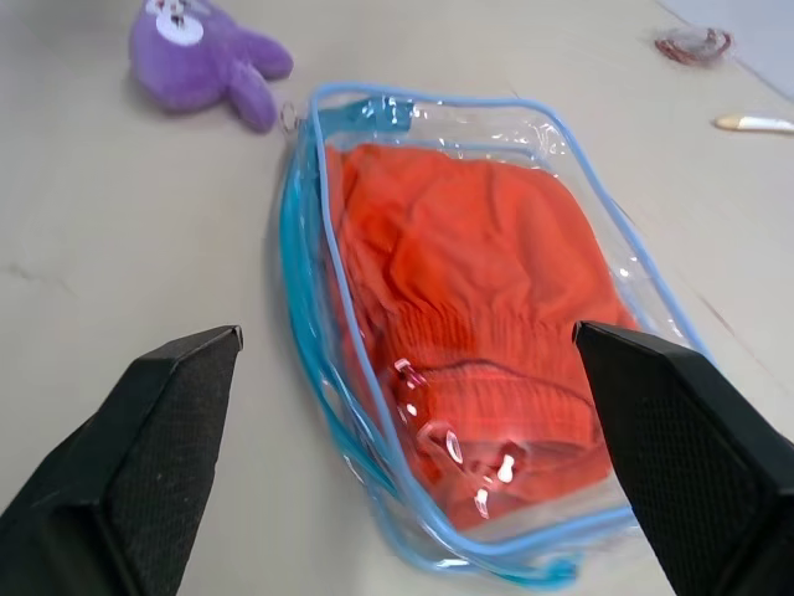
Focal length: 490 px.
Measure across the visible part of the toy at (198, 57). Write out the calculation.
True span ≈ 10.3 cm
Edge pixels: (130, 42), (284, 78)
Span in the image = √((284 - 130)² + (78 - 42)²) = 158 px
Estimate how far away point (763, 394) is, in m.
0.288
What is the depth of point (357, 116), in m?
0.308
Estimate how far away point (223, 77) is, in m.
0.299
